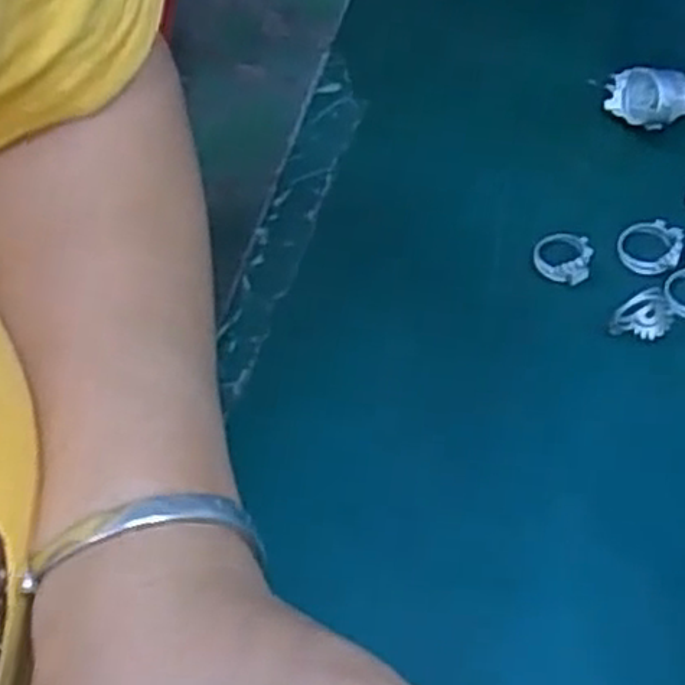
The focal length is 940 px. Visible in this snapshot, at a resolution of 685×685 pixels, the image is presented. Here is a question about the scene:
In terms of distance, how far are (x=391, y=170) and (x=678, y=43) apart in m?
0.140

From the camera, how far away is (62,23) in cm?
22.4

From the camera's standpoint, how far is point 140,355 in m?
0.234

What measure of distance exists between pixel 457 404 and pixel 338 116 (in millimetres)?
138

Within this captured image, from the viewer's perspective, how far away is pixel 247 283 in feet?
1.145

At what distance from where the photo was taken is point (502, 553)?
0.294 meters

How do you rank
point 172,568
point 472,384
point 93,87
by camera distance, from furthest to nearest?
point 472,384, point 93,87, point 172,568

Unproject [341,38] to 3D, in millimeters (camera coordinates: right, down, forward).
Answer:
(0, -133, 411)

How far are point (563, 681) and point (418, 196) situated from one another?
187mm

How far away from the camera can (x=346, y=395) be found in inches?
12.90

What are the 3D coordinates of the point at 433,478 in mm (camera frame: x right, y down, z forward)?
(31, 45, 310)

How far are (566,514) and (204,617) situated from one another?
5.97 inches

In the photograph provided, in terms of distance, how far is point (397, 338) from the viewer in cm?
33.7

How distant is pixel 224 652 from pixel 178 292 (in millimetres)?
105

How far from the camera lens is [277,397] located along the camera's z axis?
0.329 meters

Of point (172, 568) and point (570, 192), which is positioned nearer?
point (172, 568)

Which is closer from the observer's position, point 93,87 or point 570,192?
point 93,87

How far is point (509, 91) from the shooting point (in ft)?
1.297

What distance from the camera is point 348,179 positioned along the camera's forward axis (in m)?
0.373

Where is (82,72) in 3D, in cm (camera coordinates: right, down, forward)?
(-6.1, -6.5, 23.5)

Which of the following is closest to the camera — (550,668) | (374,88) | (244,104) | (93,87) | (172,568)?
(172,568)

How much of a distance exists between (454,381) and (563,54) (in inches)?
6.67

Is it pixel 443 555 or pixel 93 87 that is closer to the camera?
pixel 93 87
